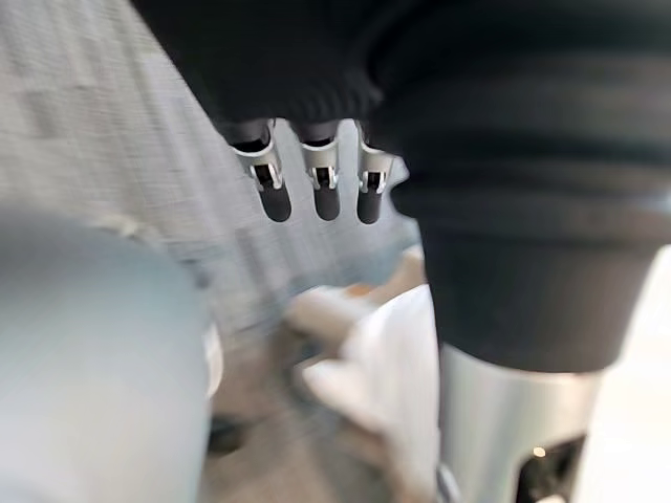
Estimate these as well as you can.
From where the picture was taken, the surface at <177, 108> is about 57.2 cm away.
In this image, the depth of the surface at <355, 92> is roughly 6.9 cm.
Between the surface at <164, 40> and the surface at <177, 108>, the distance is 61.3 cm.
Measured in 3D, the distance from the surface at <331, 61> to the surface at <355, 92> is 0.8 cm.
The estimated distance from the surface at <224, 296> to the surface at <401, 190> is 58.5 cm.
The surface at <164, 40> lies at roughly 6.6 cm from the camera.
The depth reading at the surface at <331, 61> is 6.3 cm.
